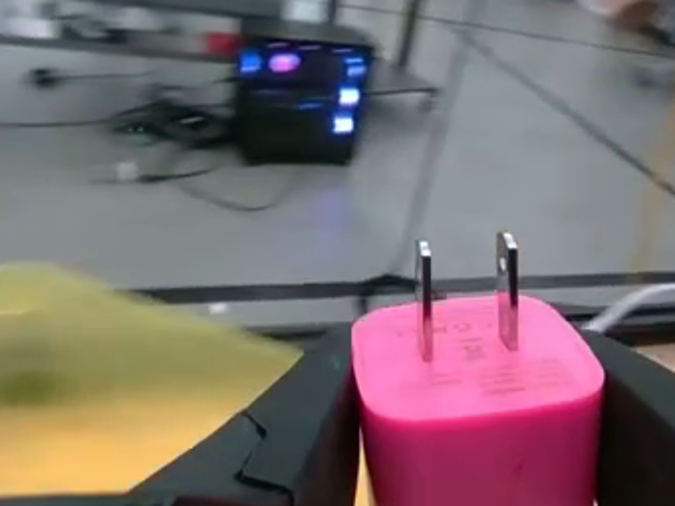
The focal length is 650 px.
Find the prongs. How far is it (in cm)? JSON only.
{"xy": [509, 292], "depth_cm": 10.1}
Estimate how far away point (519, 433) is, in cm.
8.3
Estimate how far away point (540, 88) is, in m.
4.048
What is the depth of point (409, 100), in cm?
331.9
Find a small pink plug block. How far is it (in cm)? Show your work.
Pixel: (481, 423)
Edge pixels: (364, 430), (598, 430)
Apparent span = 598 - 364 = 234 px
Actual span ≈ 3.1 cm
Distance = focal length × actual span / apparent span = 650 × 3.1 / 234 = 8.6 cm
